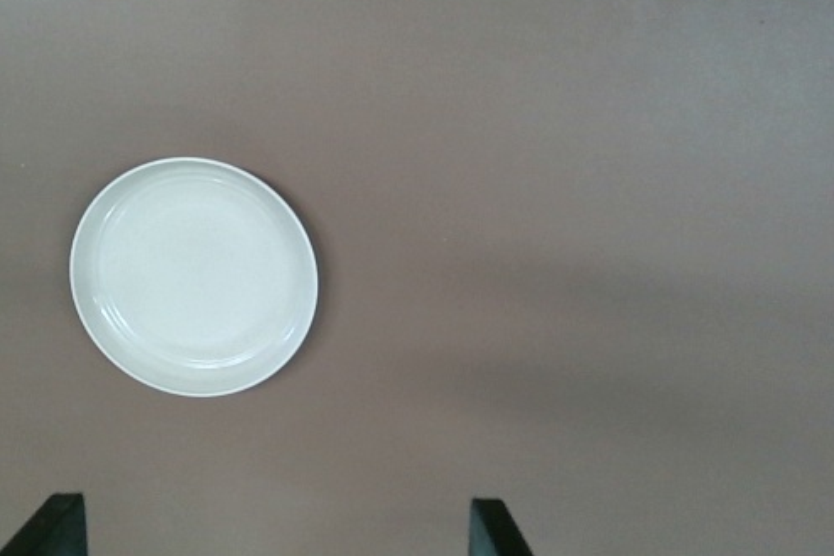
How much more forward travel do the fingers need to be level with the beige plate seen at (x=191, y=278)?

approximately 380 mm

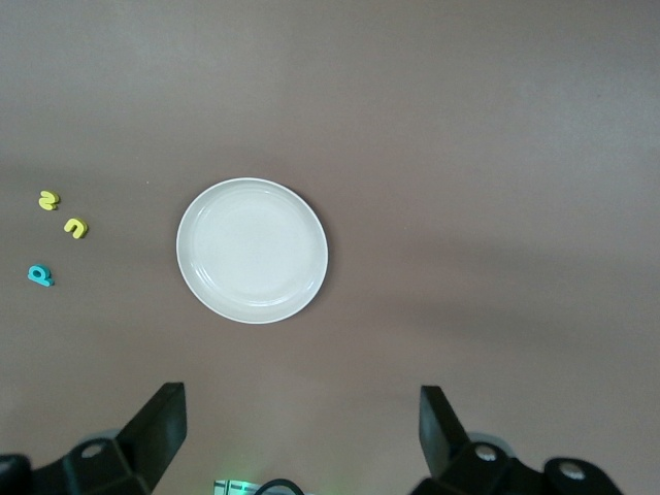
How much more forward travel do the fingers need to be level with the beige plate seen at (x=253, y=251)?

approximately 380 mm

